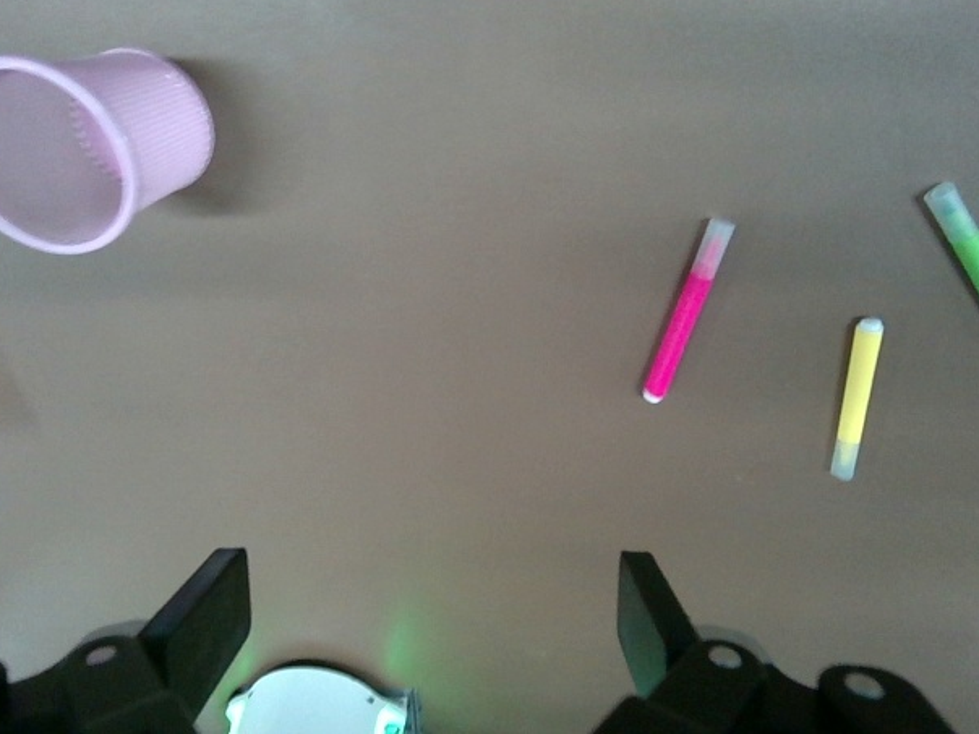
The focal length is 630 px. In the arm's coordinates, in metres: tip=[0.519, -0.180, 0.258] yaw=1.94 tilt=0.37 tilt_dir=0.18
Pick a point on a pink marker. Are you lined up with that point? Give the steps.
Pink marker: pixel (718, 230)
Going straight down, the gripper lands at: (485, 262)
Offset right in the picture ≈ 0.144 m
Offset up in the picture ≈ 0.023 m
Picture right, in the arm's axes = (cos(yaw), sin(yaw)) = (cos(1.94), sin(1.94)) = (-0.361, 0.933)
Picture up, in the arm's axes = (-sin(yaw), cos(yaw)) = (-0.933, -0.361)
Move = offset right × picture right + offset up × picture up = 0.144 × (-0.361, 0.933) + 0.023 × (-0.933, -0.361) = (-0.073, 0.126) m
Goal = tip + move = (0.519, -0.180) + (-0.073, 0.126) = (0.446, -0.054) m
Length of the move = √((-0.073)² + 0.126²) = 0.146 m
Lined up (within 0.02 m)? 0.146 ≥ 0.02, so no
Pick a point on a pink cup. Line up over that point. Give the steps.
Pink cup: pixel (67, 146)
Going straight down, the gripper lands at: (485, 262)
Offset right in the picture ≈ -0.242 m
Offset up in the picture ≈ 0.081 m
Picture right, in the arm's axes = (cos(yaw), sin(yaw)) = (cos(1.94), sin(1.94)) = (-0.361, 0.933)
Picture up, in the arm's axes = (-sin(yaw), cos(yaw)) = (-0.933, -0.361)
Move = offset right × picture right + offset up × picture up = -0.242 × (-0.361, 0.933) + 0.081 × (-0.933, -0.361) = (0.012, -0.255) m
Goal = tip + move = (0.519, -0.180) + (0.012, -0.255) = (0.531, -0.435) m
Length of the move = √(0.012² + (-0.255)²) = 0.255 m
Lined up before moving (within 0.02 m)? 0.255 ≥ 0.02, so no
